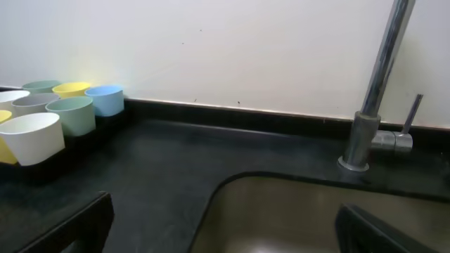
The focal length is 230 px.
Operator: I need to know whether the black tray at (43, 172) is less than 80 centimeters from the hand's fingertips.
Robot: yes
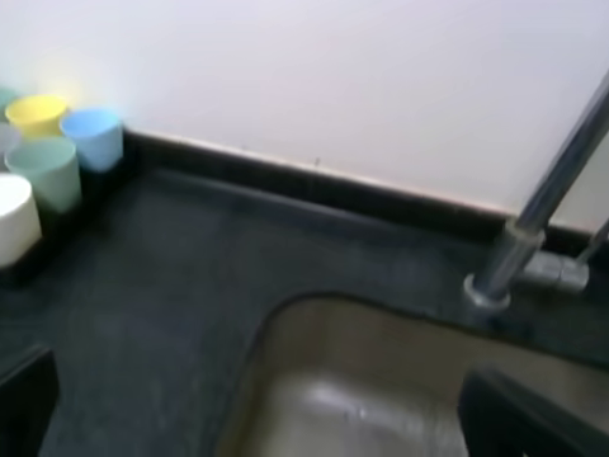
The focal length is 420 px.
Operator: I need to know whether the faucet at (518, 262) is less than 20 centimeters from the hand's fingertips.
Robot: no
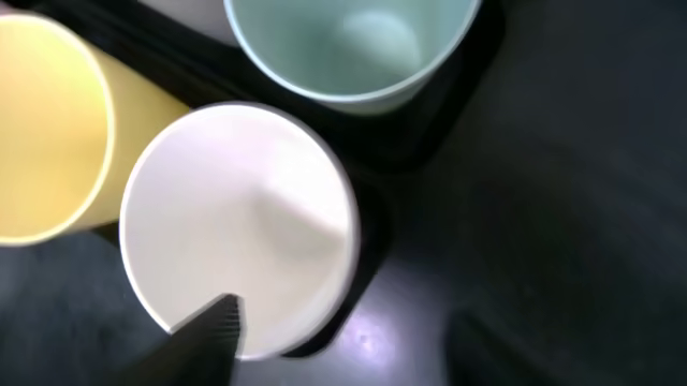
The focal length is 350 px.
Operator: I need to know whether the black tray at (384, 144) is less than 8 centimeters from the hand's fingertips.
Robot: no
